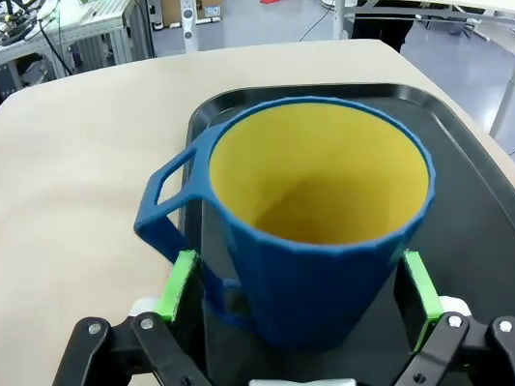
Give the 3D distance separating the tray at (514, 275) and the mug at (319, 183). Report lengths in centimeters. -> My estimate is 17.3 cm.
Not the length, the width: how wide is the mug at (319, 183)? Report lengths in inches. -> 3.2 in, roughly.
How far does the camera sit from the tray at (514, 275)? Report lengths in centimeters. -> Roughly 20.9 cm from the viewpoint.
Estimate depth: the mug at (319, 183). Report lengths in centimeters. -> Depth: 15.4 cm.
